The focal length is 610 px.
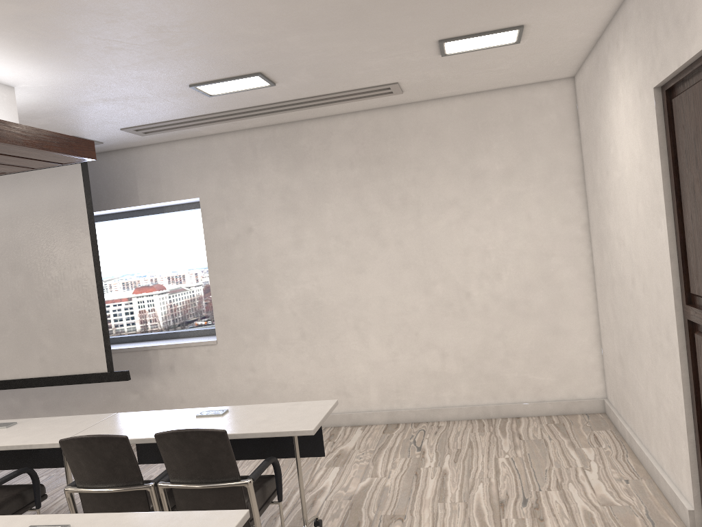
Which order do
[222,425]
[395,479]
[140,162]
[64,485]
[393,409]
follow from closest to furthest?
1. [222,425]
2. [395,479]
3. [64,485]
4. [393,409]
5. [140,162]

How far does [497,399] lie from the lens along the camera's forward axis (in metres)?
5.52

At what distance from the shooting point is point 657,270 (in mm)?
3405

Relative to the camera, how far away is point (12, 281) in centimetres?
574

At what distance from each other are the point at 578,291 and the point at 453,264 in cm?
111

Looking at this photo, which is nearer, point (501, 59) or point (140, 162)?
point (501, 59)

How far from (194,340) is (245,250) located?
1104 millimetres

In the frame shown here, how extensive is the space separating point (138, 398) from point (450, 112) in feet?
13.8

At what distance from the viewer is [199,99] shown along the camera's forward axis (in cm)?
459

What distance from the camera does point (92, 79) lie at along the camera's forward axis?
381 cm

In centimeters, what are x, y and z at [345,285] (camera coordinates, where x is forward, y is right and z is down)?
(575, -6, 20)

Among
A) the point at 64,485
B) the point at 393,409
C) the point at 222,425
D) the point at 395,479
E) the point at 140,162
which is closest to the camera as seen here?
the point at 222,425

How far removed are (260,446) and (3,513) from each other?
1471 mm

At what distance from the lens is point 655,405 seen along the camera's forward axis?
377cm

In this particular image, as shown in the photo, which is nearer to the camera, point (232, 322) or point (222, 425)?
point (222, 425)

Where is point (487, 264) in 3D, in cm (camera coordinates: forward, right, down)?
(548, 123, 1)

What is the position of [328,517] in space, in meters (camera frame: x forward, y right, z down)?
(3.90, -0.15, 1.62)

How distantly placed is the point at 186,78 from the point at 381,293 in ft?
8.62

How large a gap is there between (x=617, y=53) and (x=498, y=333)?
8.55 ft

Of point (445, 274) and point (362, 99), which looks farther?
point (445, 274)

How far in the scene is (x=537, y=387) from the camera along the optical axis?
5447mm

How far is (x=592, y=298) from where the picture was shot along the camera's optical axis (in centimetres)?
531

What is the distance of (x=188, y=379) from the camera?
241 inches
